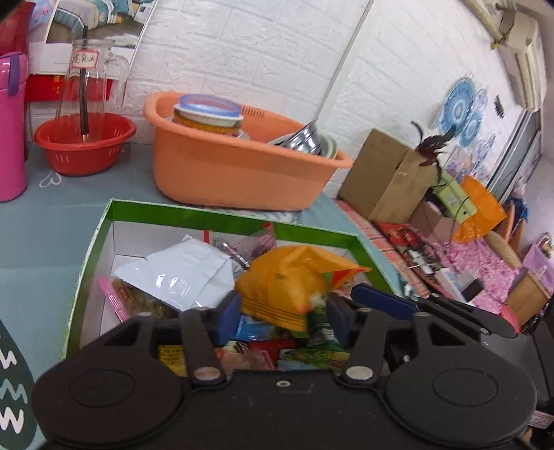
Guess how far the point at 126,227 is from the lens.
=> ~7.8 inches
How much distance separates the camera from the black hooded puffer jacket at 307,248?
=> No black hooded puffer jacket in this image
Between the point at 168,92 and the cardboard carton at 384,177, which is at greater depth?
=> The cardboard carton at 384,177
At what distance from the camera does the green-rimmed cardboard box at 194,213 appear?
=> ~8.5 inches
Give a pixel on a white pouch, and its distance along the optical axis in inches.
=> 184,270, 5.8 inches
The orange basin at 239,166 is how far from the camera?
=> ~11.7 inches
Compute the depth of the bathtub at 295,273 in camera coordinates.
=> Not found
